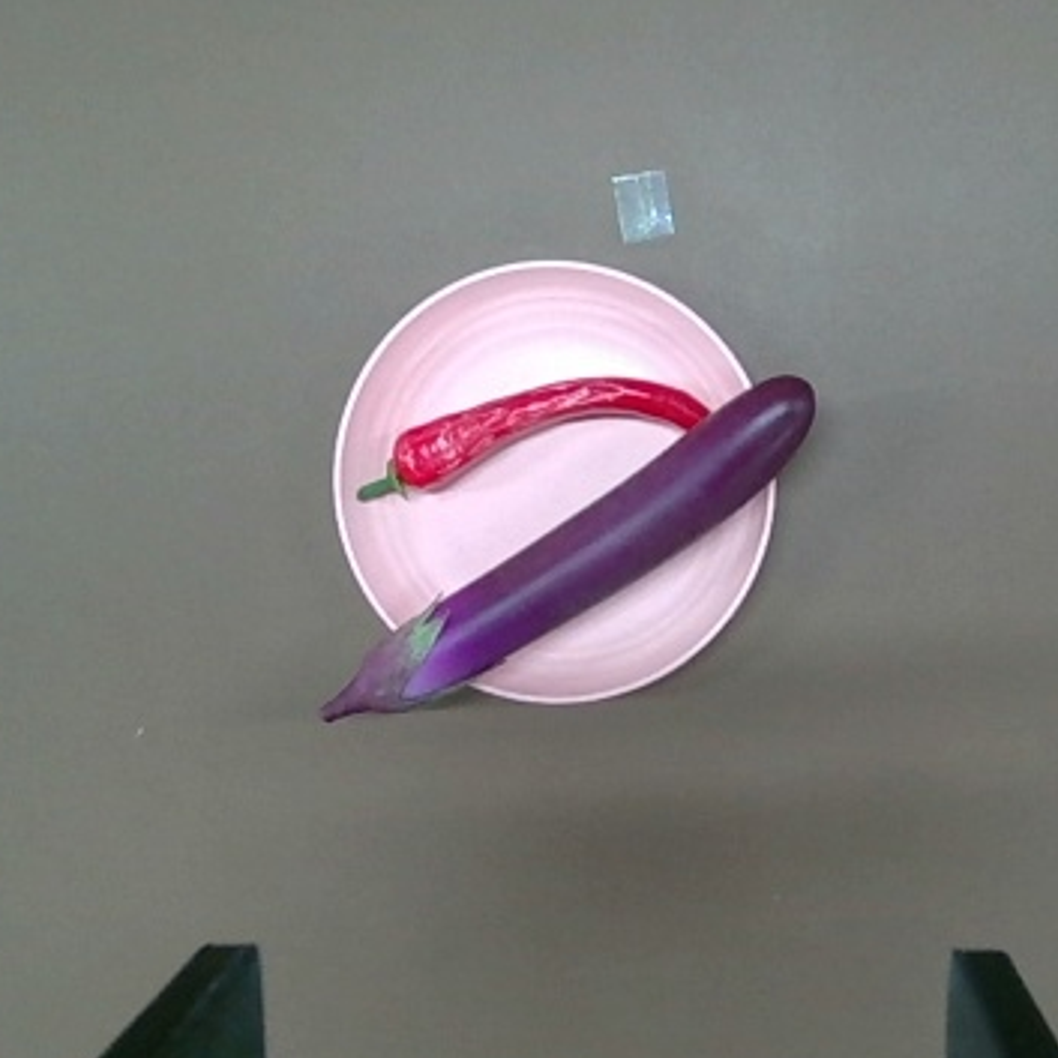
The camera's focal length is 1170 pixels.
If this photo were flipped top-to-bottom, would the purple eggplant be to the right or left of the red chili pepper at column 439, row 448?
Answer: right
Interpolating halfway from the red chili pepper at column 439, row 448 toward the purple eggplant, is the new point to the left or right of where you started?
Answer: right
